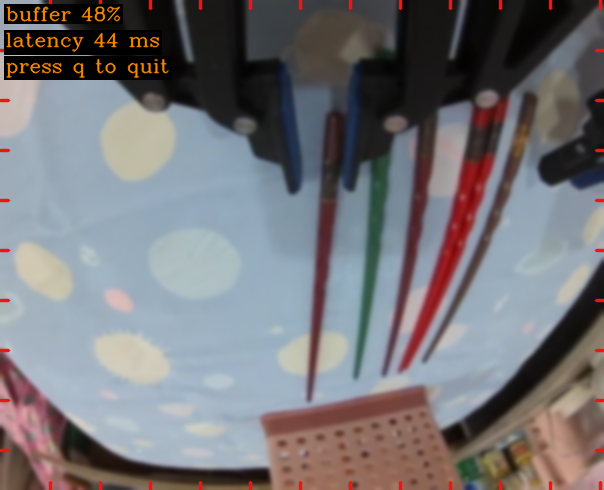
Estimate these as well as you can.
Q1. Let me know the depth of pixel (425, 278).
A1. 7.2 inches from the camera.

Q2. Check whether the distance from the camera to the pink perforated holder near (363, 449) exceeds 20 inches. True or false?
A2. false

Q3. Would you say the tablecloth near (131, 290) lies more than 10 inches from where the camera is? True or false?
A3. false

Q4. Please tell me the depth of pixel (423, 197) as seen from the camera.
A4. About 5.6 inches from the camera.

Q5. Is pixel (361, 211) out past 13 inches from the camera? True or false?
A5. false

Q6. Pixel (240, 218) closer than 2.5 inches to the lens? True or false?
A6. false

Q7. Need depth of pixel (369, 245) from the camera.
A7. Approximately 6.1 inches.

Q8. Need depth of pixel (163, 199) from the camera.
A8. That's 4.9 inches.

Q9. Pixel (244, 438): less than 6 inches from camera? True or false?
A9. false

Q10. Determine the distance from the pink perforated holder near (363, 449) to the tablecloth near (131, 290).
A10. Approximately 9.5 inches.

